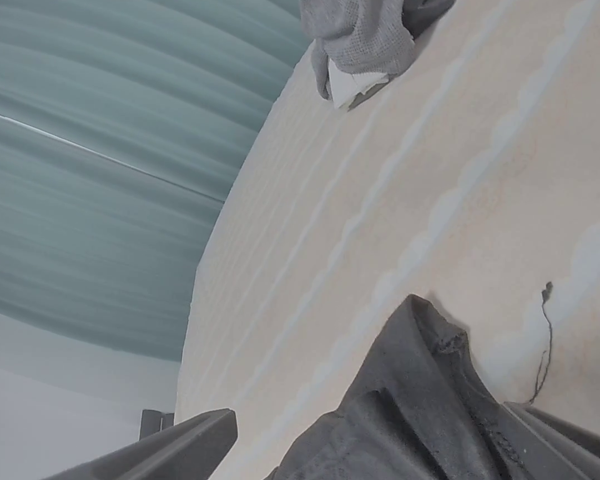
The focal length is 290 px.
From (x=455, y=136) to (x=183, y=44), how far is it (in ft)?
4.81

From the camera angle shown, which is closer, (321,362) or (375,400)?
(375,400)

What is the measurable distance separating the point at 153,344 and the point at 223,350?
2158 mm

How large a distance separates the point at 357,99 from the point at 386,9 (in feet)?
0.37

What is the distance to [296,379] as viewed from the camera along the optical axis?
22.3 cm

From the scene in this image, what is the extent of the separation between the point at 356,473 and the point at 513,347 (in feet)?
0.33

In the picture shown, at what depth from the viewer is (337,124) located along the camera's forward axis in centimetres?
34.7

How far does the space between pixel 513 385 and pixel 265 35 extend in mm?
1520

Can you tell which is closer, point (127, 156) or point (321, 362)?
point (321, 362)

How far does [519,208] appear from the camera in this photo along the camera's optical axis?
0.10m

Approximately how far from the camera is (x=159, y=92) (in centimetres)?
127.9

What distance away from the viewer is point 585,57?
85mm

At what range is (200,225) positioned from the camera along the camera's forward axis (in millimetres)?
1685

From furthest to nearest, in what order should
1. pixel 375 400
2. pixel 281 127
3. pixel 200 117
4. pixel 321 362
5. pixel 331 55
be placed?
pixel 200 117 → pixel 281 127 → pixel 331 55 → pixel 321 362 → pixel 375 400

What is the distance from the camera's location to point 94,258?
1.71 m

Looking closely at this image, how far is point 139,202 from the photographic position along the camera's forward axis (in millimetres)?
1573

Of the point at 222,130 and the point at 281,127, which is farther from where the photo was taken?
the point at 222,130

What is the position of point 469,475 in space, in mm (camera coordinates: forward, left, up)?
(72, -59, -87)

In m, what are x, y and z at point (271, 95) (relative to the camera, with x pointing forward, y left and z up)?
(1.339, 0.157, 0.697)

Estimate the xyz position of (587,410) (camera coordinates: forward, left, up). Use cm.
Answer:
(5.3, -9.0, -5.4)

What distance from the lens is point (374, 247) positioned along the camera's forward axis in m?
0.19

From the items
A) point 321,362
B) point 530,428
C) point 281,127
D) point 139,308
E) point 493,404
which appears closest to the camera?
point 530,428

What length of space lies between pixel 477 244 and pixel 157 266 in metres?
1.99
